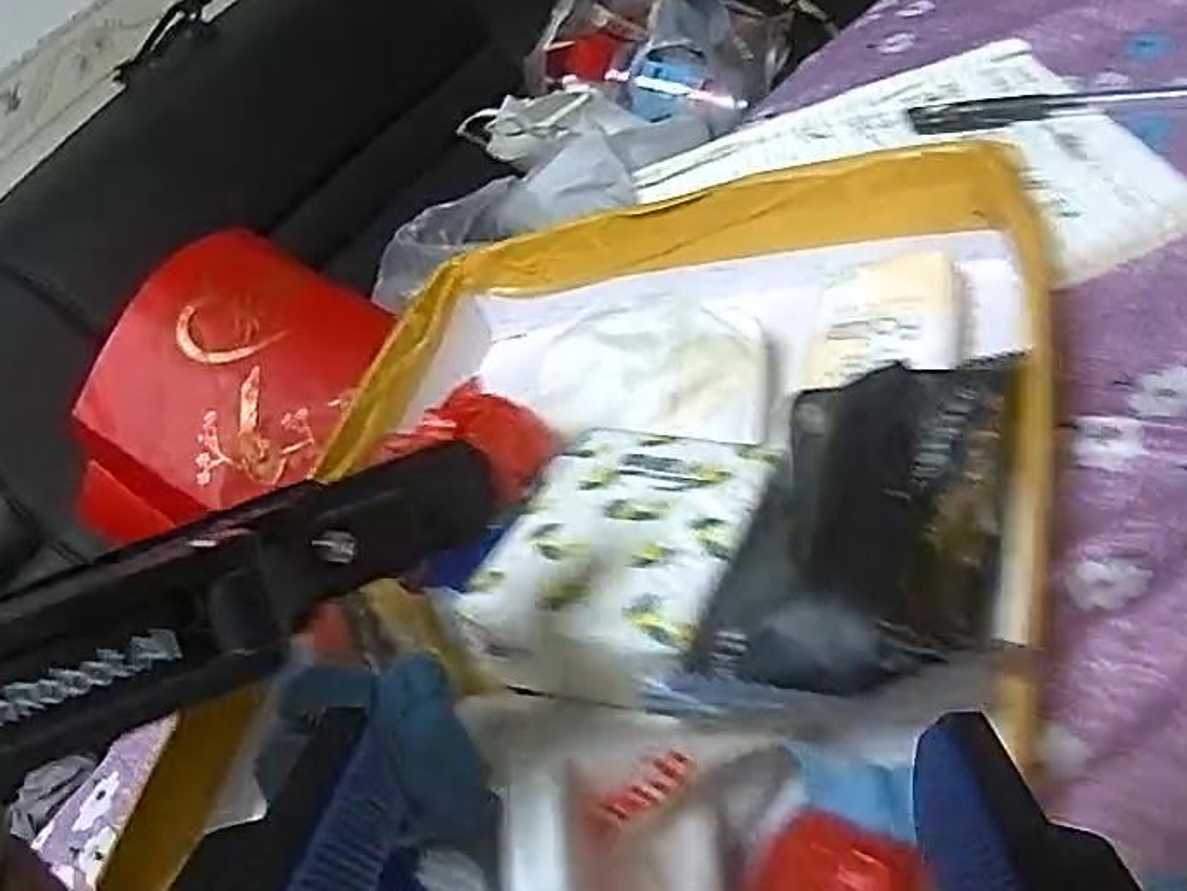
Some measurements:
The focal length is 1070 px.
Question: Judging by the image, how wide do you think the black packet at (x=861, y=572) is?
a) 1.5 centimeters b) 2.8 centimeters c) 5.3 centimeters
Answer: c

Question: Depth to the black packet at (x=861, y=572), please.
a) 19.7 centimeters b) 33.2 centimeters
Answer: a

